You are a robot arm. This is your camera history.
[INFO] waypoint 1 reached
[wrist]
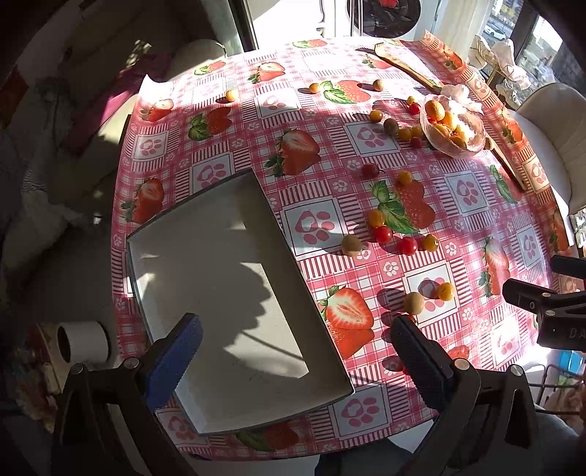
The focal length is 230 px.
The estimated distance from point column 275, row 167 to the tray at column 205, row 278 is 18.4cm.
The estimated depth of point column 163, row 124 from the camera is 36.4cm.
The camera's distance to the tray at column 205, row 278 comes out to 27.7cm.
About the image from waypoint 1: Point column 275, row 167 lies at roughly 31.2cm from the camera.
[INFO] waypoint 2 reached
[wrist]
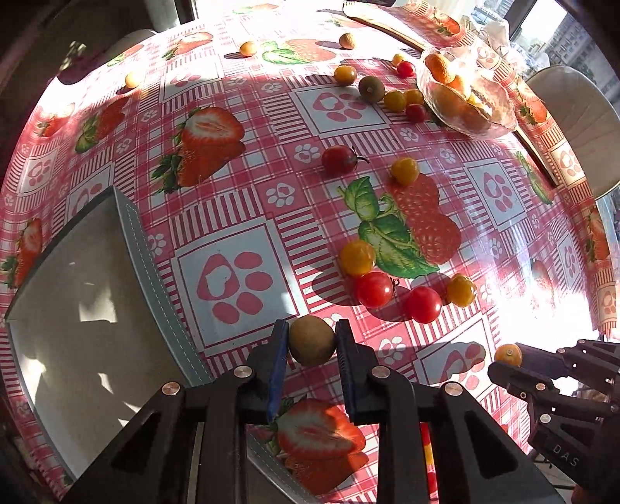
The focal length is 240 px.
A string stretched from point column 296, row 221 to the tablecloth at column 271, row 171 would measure 4.4cm.
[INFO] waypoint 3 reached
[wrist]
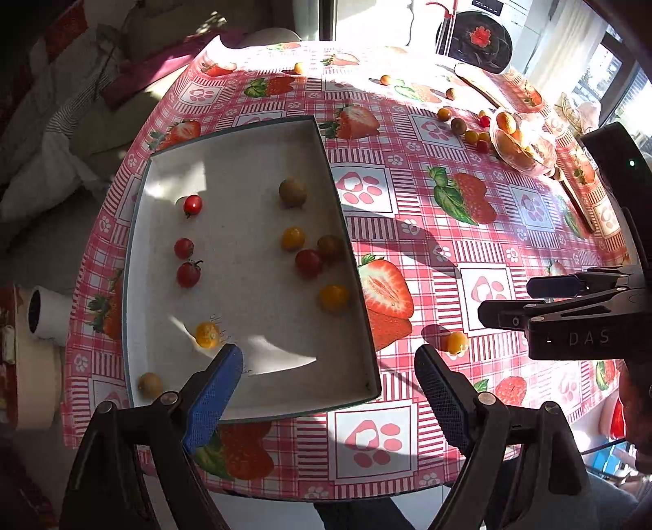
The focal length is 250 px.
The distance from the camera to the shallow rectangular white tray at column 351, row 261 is 19.2cm.
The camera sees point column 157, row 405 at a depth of 6.4cm.
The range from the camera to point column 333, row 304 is 19.5cm.
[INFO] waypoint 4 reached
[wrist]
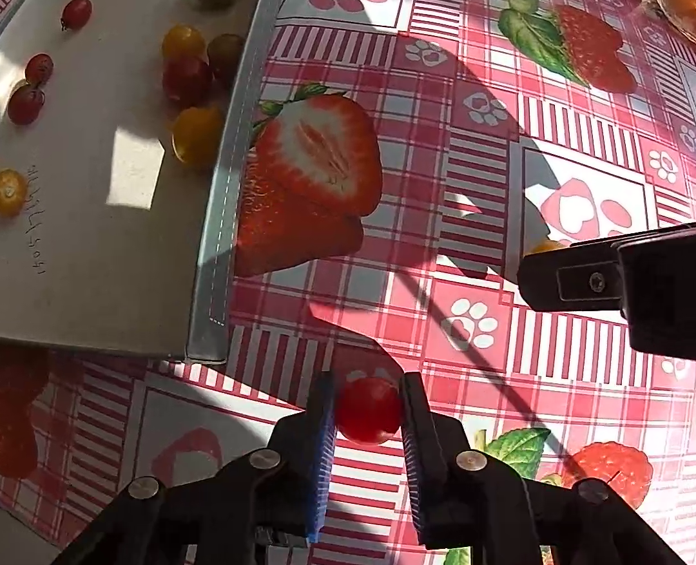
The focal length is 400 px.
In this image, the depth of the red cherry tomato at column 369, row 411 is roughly 11.6cm.
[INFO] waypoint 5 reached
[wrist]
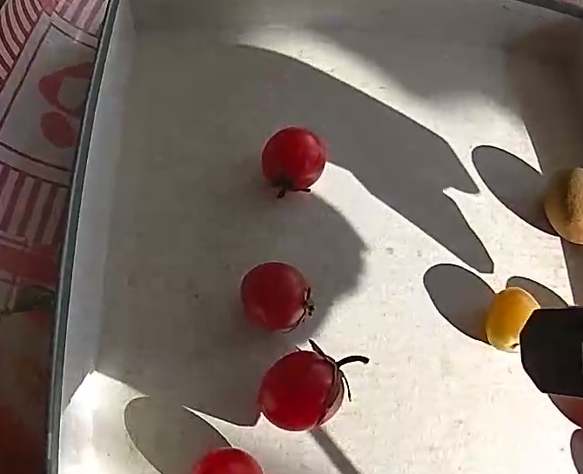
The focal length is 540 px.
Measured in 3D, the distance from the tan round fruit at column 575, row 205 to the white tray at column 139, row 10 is 18.8cm.
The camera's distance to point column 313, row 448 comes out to 15.2cm.
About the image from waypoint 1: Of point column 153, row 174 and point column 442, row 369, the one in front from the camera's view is point column 442, row 369.
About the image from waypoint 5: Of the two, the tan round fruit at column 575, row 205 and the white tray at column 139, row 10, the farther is the white tray.
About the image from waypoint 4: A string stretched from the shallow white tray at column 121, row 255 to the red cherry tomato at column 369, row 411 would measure 11.2cm.
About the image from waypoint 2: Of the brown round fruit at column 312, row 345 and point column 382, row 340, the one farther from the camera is point column 382, row 340.
